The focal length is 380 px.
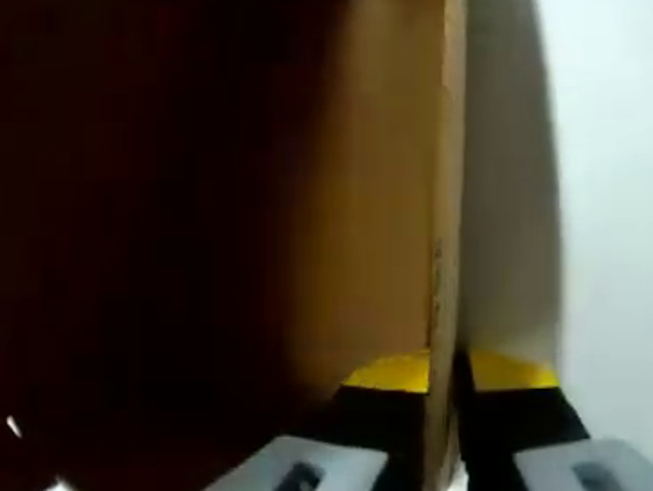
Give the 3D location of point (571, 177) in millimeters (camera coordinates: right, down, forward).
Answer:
(85, -23, 112)

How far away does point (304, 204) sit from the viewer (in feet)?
0.514

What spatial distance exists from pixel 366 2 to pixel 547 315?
0.518 feet

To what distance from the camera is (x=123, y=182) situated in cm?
16.6

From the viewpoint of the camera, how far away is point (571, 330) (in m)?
0.107

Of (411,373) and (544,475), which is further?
(411,373)

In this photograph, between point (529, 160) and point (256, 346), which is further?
point (256, 346)

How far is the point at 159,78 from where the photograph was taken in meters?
0.172

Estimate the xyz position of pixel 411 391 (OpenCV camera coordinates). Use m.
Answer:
(0.018, 0.035, 0.084)

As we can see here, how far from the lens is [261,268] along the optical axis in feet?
0.537

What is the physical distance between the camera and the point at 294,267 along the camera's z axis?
0.514 ft

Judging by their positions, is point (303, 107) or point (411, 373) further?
point (303, 107)

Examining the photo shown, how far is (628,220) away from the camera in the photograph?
0.330 feet

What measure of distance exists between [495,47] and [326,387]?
15.6cm

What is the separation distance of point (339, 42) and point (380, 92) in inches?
1.44

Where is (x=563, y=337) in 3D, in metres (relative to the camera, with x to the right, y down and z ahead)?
(0.077, 0.034, 0.108)

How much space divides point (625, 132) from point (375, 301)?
115mm

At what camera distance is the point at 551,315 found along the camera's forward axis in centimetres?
11.1

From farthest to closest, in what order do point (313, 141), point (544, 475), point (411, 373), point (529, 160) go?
point (313, 141) → point (529, 160) → point (411, 373) → point (544, 475)

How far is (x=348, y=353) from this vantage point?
143mm

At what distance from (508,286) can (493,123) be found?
6.2 cm

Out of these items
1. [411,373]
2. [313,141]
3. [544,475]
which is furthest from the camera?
[313,141]

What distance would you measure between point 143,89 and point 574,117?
0.198m
